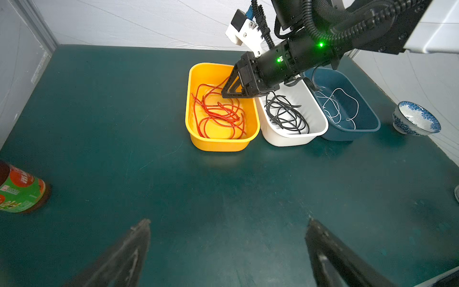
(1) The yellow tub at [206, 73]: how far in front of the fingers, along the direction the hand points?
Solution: approx. 43.1 centimetres
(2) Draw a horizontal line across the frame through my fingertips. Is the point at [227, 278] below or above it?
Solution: below
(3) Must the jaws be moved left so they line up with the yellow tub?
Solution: yes
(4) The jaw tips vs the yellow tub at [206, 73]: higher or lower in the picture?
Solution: lower
